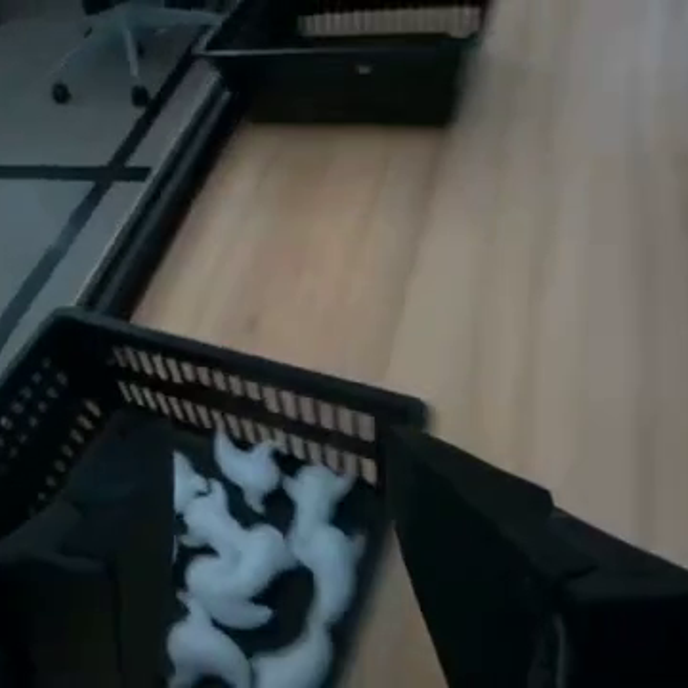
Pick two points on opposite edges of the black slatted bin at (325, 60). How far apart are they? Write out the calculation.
Physical span ≈ 14.1 cm
Edges: (211, 63), (465, 63)
Span in pixels = 465 - 211 = 254 px
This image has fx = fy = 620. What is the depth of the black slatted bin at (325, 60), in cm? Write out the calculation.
Depth = focal length × physical span / span in pixels = 620 × 14.1 / 254 = 34.4 cm
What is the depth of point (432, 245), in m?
0.289
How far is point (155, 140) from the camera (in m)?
1.967
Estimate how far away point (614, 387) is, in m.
0.225
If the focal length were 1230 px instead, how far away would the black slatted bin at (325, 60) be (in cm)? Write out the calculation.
Depth = focal length × physical span / span in pixels = 1230 × 14.1 / 254 = 68.3 cm
